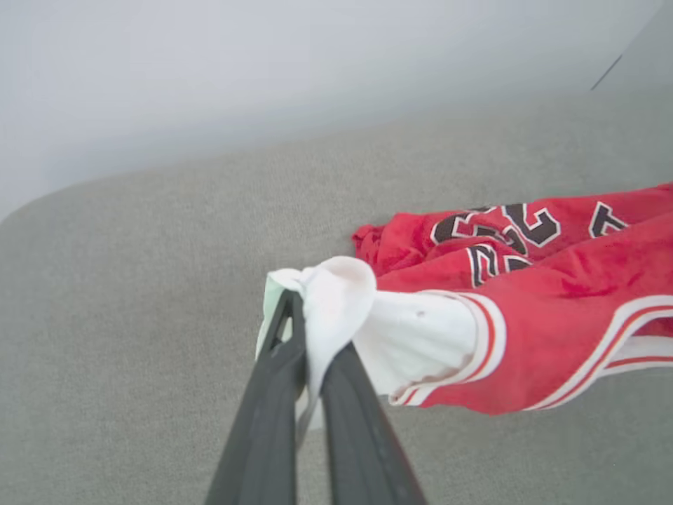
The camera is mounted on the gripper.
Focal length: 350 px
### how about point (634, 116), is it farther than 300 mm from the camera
yep

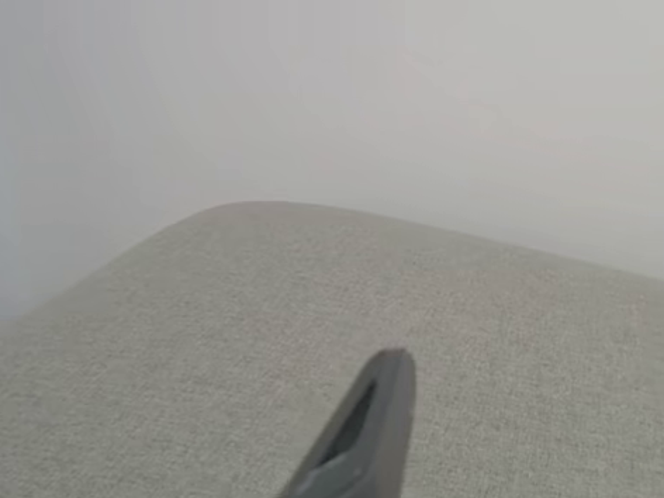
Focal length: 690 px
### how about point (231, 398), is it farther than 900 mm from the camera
nope

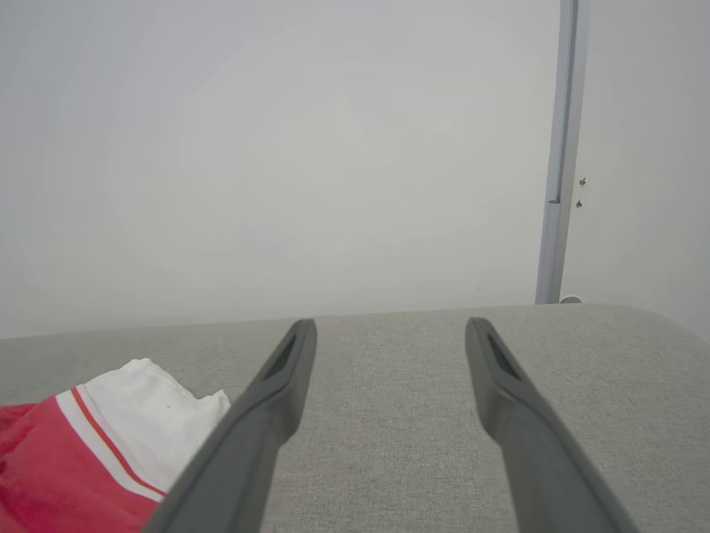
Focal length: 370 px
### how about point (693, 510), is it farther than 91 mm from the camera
yep

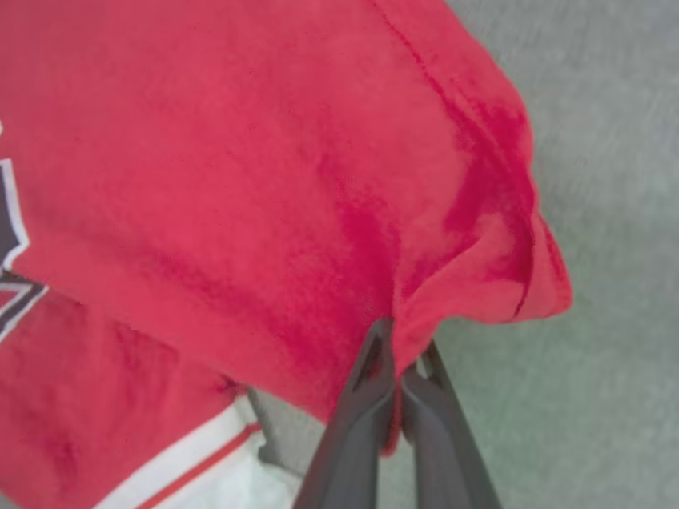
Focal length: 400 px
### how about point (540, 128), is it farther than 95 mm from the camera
yep

